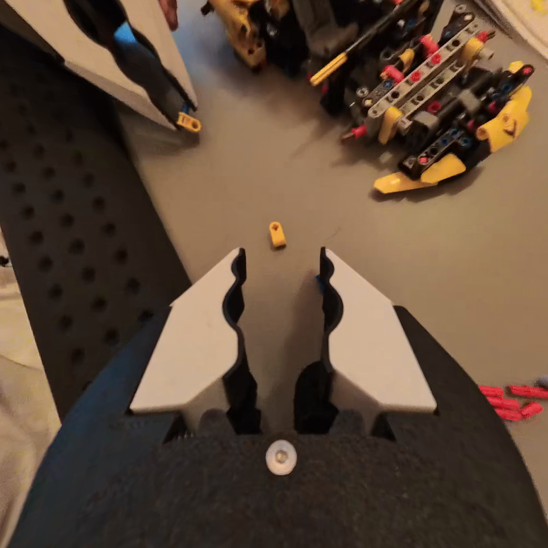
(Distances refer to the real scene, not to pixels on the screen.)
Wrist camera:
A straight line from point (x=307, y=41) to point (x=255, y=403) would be 0.240 m long.
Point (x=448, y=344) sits 0.146 m from the camera.
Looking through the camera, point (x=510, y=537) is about 0.040 m away.
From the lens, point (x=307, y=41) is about 0.177 m away.
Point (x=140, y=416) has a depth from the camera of 0.062 m.
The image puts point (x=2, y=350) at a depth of 0.180 m.
